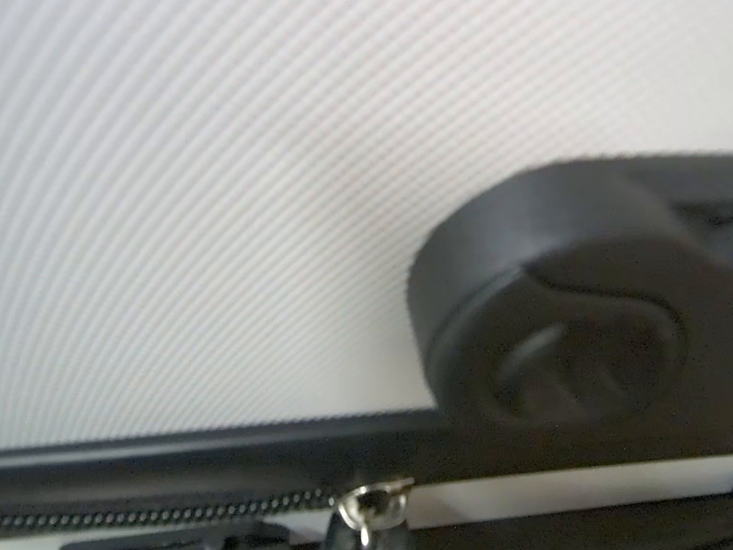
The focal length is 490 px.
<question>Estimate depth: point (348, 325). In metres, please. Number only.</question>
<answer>0.07</answer>
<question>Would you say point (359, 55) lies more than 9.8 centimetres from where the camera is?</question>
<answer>No.</answer>
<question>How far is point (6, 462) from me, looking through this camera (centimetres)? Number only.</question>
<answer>8</answer>
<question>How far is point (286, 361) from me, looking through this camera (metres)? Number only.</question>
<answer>0.07</answer>
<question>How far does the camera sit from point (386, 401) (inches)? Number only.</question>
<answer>3</answer>
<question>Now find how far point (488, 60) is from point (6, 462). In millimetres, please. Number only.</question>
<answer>89</answer>
